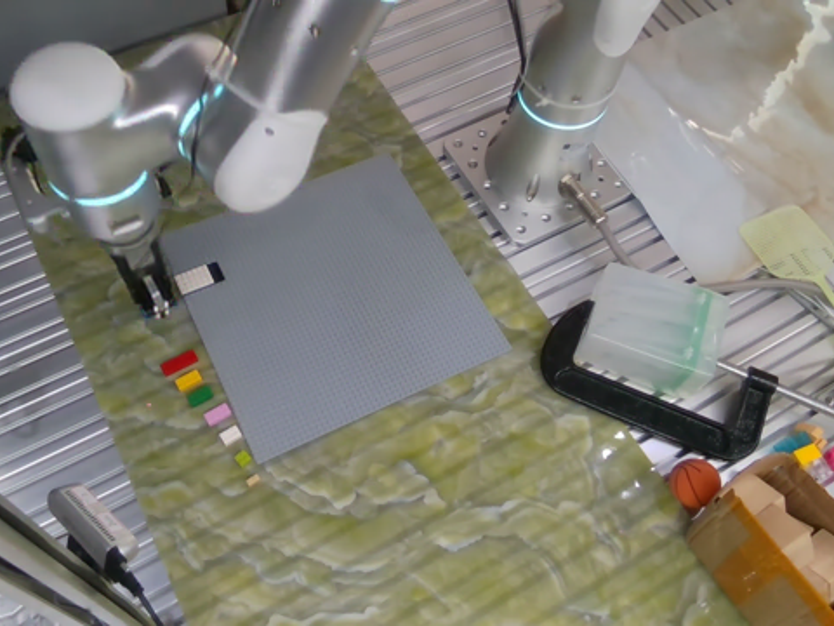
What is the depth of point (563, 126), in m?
1.076
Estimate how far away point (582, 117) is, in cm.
106.5
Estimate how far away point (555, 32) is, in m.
0.977
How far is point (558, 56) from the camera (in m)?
0.989
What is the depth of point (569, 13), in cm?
93.7
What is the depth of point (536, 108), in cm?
107.3
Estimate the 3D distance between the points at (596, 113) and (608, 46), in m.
0.138
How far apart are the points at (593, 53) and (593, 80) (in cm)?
4.9
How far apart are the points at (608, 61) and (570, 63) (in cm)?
4.6
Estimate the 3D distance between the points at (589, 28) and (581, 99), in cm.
11.9
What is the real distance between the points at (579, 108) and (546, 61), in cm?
8.1
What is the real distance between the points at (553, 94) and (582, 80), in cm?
4.5
